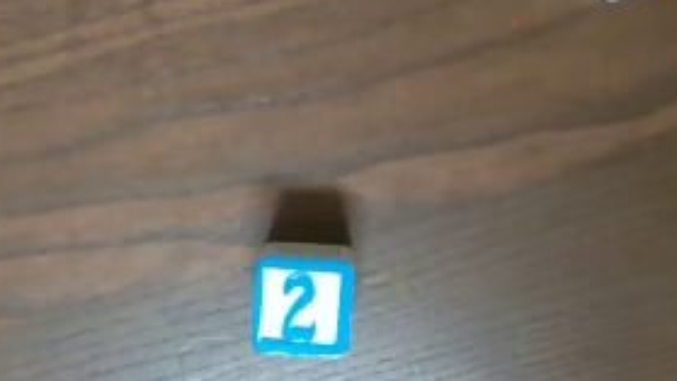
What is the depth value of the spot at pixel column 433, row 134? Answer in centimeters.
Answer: 26.4
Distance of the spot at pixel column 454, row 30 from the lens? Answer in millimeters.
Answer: 261
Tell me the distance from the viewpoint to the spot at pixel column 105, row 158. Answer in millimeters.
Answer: 264
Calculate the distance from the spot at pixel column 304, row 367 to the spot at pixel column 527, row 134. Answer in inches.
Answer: 4.3
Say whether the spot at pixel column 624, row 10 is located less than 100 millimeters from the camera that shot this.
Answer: No
